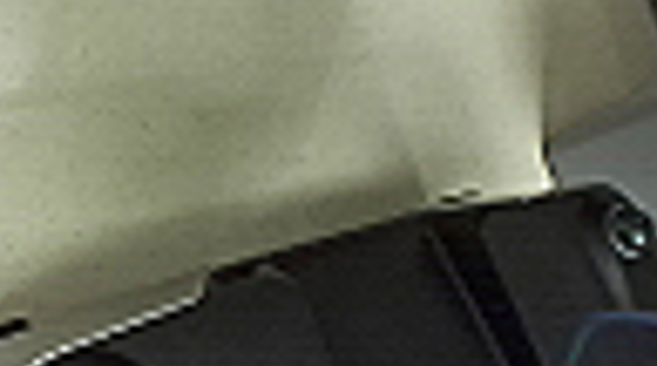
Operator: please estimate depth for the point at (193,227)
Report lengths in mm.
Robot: 705
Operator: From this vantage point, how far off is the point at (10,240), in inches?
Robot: 23
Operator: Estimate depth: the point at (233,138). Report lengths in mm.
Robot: 769
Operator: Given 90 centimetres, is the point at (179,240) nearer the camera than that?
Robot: Yes.
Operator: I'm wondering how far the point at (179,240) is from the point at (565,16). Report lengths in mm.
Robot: 913
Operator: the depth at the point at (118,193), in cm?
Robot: 67
